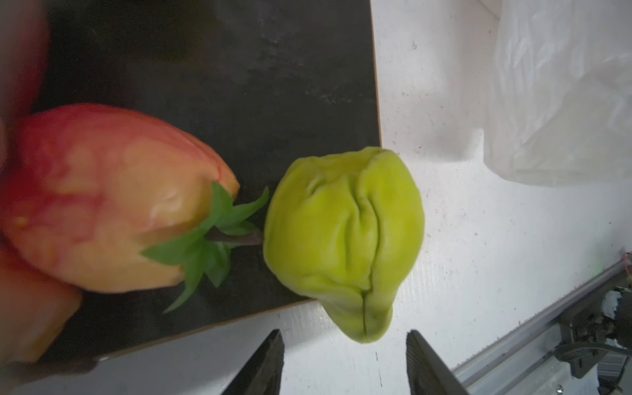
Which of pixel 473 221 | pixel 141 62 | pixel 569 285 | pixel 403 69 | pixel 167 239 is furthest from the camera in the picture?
pixel 569 285

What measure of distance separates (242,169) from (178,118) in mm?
35

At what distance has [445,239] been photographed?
0.183 m

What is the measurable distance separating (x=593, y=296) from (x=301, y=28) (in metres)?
0.410

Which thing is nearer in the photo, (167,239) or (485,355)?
(167,239)

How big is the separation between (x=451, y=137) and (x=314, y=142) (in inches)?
4.96

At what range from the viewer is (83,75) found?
0.091 m

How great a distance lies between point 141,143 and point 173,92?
0.054 metres

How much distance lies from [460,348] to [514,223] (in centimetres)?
12.8

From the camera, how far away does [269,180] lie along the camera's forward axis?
4.59 inches

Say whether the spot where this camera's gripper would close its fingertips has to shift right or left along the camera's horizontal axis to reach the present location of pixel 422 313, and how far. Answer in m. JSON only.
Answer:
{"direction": "right", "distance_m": 0.067}

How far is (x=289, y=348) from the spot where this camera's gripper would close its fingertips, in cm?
5.2

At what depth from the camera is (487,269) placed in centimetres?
20.4

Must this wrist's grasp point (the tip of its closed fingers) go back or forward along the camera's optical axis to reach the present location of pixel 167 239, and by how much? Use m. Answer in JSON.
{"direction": "back", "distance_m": 0.027}

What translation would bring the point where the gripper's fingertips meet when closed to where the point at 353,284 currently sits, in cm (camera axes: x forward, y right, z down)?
(-1.6, 0.7, -2.7)

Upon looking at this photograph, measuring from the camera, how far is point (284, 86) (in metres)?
0.122

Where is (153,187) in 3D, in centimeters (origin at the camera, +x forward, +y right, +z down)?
(6.4, -5.3, -0.7)

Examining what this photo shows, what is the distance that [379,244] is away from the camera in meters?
0.075

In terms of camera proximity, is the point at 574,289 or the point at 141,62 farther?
the point at 574,289

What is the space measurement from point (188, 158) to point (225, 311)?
0.244ft

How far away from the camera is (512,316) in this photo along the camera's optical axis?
21.8 cm

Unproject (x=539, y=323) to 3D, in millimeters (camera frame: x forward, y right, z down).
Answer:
(236, 216, 110)

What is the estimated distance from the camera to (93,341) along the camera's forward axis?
0.092 metres

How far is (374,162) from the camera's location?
81mm

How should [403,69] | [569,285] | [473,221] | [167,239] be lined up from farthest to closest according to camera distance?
[569,285] > [473,221] > [403,69] > [167,239]

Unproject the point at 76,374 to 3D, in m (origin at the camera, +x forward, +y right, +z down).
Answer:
(0.094, -0.112, 0.064)

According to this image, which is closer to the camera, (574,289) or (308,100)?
(308,100)
